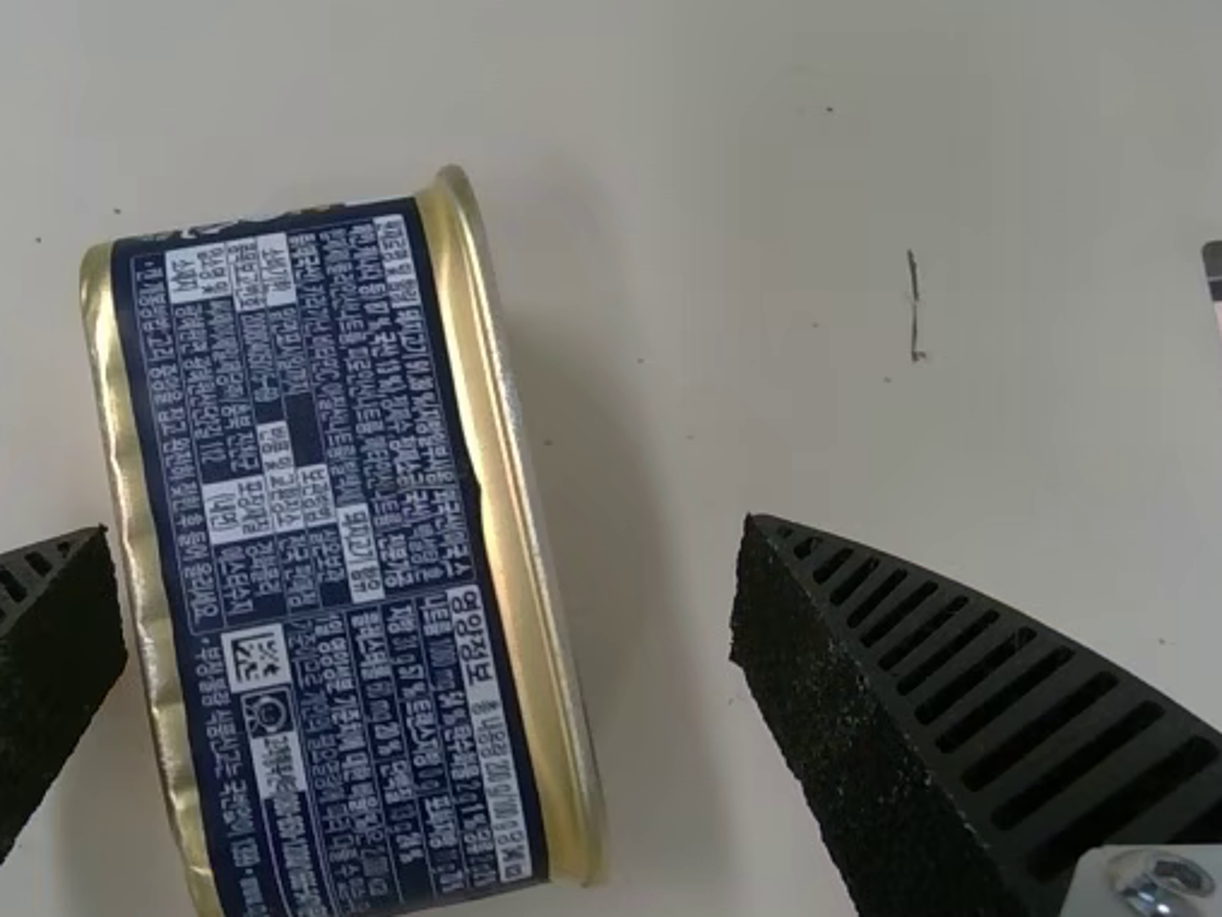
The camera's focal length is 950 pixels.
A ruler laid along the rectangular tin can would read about 88 millimetres.
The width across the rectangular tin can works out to 50 millimetres.
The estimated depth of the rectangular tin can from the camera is 113 millimetres.
